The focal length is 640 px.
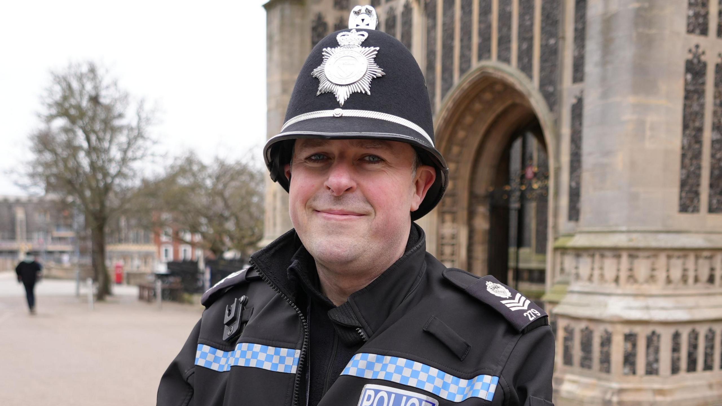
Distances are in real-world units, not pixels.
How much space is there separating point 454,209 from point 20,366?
721cm

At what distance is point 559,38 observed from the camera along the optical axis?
27.3ft

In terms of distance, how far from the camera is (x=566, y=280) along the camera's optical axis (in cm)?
802

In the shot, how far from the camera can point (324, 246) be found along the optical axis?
1.69 meters

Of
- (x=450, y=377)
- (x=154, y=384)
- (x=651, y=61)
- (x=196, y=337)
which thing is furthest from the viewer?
(x=154, y=384)

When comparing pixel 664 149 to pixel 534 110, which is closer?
pixel 664 149

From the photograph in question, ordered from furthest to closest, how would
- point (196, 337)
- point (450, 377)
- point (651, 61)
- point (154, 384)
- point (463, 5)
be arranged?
point (463, 5) > point (154, 384) > point (651, 61) > point (196, 337) > point (450, 377)

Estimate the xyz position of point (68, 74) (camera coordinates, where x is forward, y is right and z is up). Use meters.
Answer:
(19.94, -9.11, 4.01)

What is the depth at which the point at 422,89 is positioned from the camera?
6.03 feet

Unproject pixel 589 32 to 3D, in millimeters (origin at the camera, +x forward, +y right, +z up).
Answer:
(7504, 2682, 2005)

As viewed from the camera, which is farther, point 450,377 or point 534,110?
point 534,110

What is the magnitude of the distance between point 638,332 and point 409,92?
6.11 m

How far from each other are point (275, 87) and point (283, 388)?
436 inches

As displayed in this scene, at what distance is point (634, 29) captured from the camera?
6953 millimetres

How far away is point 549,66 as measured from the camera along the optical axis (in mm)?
8586

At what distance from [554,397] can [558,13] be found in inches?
193

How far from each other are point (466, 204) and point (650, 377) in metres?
4.68

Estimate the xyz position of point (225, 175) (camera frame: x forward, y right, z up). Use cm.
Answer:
(2583, -548, 110)

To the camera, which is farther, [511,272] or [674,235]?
[511,272]

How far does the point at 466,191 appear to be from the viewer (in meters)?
11.1

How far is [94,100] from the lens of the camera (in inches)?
790

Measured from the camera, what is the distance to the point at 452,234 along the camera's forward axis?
11023 mm

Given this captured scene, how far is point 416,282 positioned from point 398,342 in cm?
23
